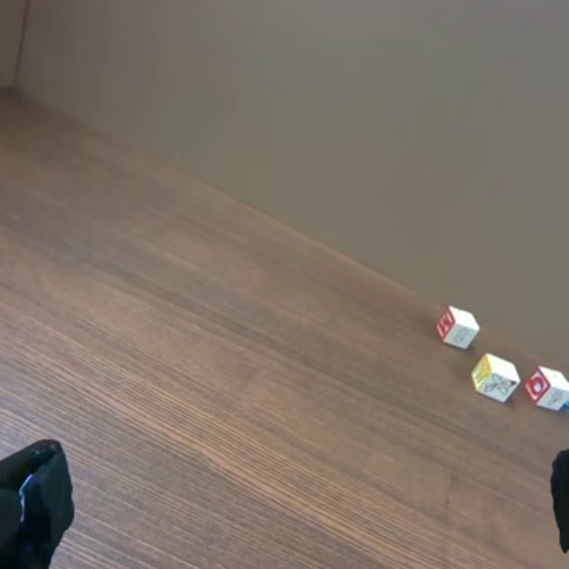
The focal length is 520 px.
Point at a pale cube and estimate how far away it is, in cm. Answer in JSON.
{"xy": [495, 373], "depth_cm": 48.2}
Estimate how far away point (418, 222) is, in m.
0.600
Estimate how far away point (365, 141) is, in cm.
57.8
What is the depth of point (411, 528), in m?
0.320
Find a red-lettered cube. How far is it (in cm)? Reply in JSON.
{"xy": [455, 324], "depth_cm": 53.7}
